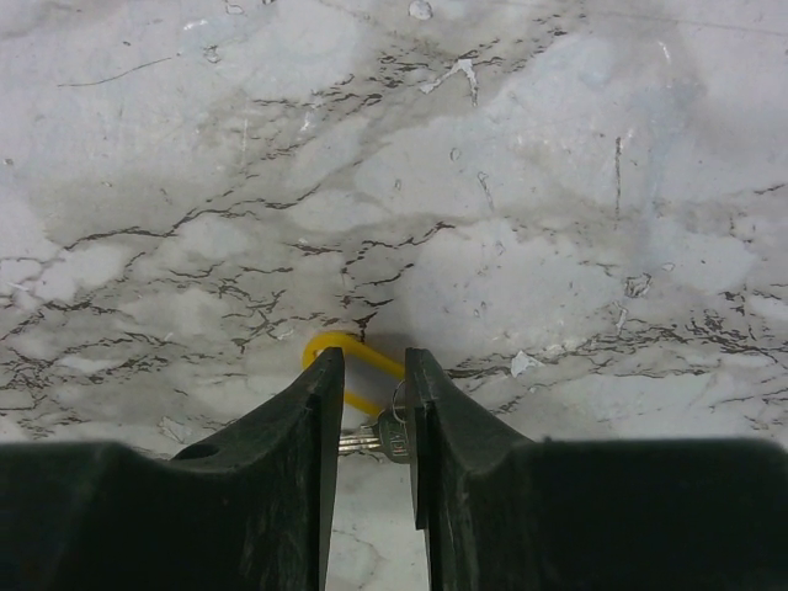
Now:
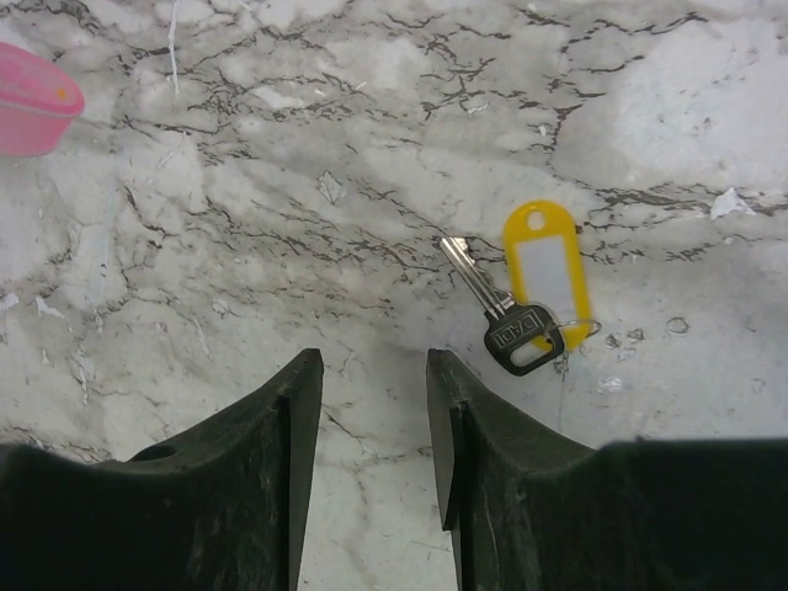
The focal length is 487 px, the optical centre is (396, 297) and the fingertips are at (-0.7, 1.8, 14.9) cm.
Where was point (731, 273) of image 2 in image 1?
[544, 413]
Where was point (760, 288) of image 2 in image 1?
[568, 419]
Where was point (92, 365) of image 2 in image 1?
out of view
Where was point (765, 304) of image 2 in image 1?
[577, 429]
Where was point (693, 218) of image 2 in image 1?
[500, 380]
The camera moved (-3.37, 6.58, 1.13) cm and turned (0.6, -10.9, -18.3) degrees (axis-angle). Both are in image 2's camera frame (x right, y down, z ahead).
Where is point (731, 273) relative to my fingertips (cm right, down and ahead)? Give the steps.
Same point in image 1: (544, 413)
Lens distortion: small
With the camera's turn undone = (544, 413) rotated by (-0.6, 10.9, 18.3) degrees = (602, 486)
Disparity in y = 486 − 273 = 213 px
Pixels from centre = 486 − 297 = 189 px
Depth = (focal length × move down − pixels from centre × move ahead) ÷ disparity = (487 × 6.58 − 189 × 1.13) ÷ 213 = (3204.46 − 213.57) ÷ 213 = 2990.89 ÷ 213 = 14.0 cm
Right of the camera ≈ 9.8 cm
Down from the camera ≈ -0.7 cm
Offset = (right, down, depth) − fingertips = (9.8, -0.7, 14.0) − (-0.7, 1.8, 14.9) = (10.5, -2.5, -0.9) cm
Between the fingers? no
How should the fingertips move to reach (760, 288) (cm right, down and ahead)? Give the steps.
Same point in image 1: (568, 419)
Lens distortion: small
With the camera's turn undone = (568, 419) rotated by (-0.6, 10.9, 18.3) degrees = (626, 502)
Disparity in y = 502 − 288 = 214 px
Pixels from centre = 502 − 297 = 205 px
Depth = (focal length × move down − pixels from centre × move ahead) ÷ disparity = (487 × 6.58 − 205 × 1.13) ÷ 214 = (3204.46 − 231.65) ÷ 214 = 2972.81 ÷ 214 = 13.9 cm
Right of the camera ≈ 10.6 cm
Down from the camera ≈ -0.3 cm
Offset = (right, down, depth) − fingertips = (10.6, -0.3, 13.9) − (-0.7, 1.8, 14.9) = (11.3, -2.1, -1.0) cm
Between the fingers? no
